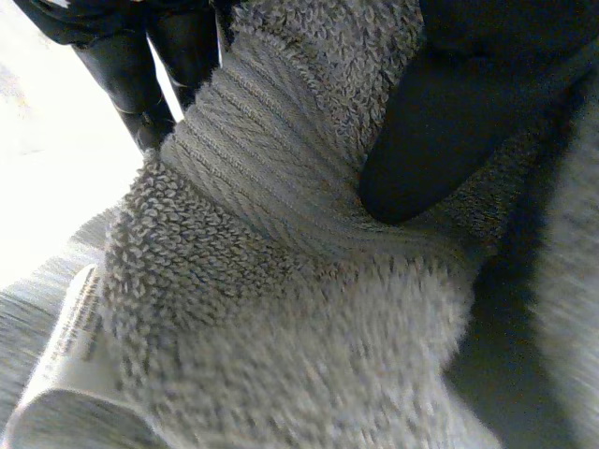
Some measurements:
[request] delta depth point (66, 108) vs point (38, 179), in centimetres? Digits only.
[reply] 12.6
[request] Work out how far point (3, 140) is from the camera's viewpoint. (in centimetres) Digits only.
[reply] 48.8
[request] Can you tell how far point (76, 103) is from the camera, in centimetres? Digits only.
[reply] 54.0
[request] For the log: distance between point (51, 59) and point (38, 179), in centimetres? Digits only.
[reply] 21.1
[request] depth from camera for point (51, 59)
(in centimetres) Digits only.
[reply] 50.5
[request] Let me know the depth of point (50, 128). (in centimetres) Digits only.
[reply] 52.4
[request] What's the distance to point (71, 141) from the camera position, in centimetres? Digits only.
[reply] 54.7
[request] Can you estimate how far point (66, 108) is from point (50, 128), in centimetres? Digits only.
[reply] 3.9
